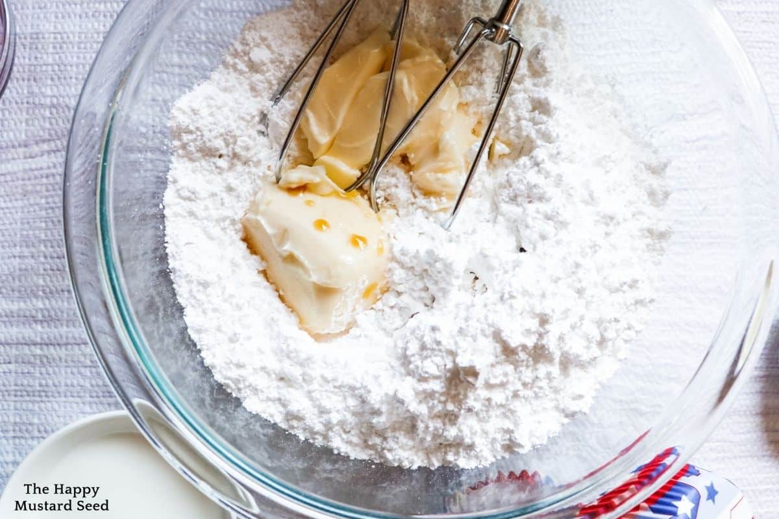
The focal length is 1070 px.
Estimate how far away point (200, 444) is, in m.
0.368
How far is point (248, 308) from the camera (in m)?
0.384
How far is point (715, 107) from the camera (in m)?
0.388
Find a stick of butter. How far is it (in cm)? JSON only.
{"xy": [318, 248], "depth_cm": 38.0}
